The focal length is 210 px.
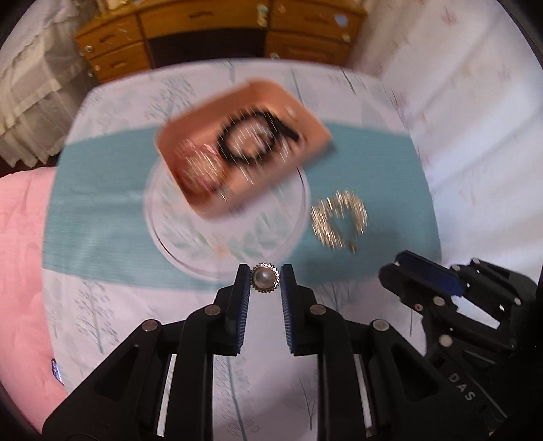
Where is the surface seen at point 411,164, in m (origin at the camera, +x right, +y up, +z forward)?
(0.241, 0.080, 0.279)

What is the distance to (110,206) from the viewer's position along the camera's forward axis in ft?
0.714

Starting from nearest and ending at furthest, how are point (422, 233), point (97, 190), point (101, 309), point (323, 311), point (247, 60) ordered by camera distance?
point (323, 311) → point (101, 309) → point (97, 190) → point (422, 233) → point (247, 60)

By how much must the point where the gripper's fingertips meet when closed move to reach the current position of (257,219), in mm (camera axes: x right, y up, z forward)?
(-9, 28, 99)

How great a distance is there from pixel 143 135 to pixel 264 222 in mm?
217

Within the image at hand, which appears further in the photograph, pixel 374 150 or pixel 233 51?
pixel 233 51

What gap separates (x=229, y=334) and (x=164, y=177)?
0.221m

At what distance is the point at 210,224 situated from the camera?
0.732 ft

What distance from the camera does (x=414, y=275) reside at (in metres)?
0.103

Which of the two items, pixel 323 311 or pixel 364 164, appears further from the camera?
pixel 364 164

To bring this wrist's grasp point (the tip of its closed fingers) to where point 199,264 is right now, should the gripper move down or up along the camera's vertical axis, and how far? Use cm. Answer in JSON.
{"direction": "down", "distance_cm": 2.0}

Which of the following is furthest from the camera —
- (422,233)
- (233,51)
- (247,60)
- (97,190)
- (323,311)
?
(233,51)

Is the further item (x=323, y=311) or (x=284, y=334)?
(x=284, y=334)

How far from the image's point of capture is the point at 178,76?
0.294m

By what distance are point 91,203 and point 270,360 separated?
0.304 m

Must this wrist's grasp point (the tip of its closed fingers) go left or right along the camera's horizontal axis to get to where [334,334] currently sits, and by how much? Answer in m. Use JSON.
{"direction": "right", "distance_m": 0.024}

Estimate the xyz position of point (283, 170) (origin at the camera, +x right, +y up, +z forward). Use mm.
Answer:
(19, 47, 229)

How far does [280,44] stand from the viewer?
61.0cm

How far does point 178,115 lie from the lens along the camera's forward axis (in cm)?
21.8

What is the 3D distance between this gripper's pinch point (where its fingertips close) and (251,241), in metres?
0.093

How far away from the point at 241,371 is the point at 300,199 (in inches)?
8.22

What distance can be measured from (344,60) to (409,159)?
669 millimetres

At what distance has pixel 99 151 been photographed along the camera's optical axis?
0.239 meters

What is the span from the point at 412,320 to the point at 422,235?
0.125 m

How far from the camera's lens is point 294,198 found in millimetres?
241

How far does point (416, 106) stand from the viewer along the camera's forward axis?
1.301 ft

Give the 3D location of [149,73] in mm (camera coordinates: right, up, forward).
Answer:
(-231, 276, 295)
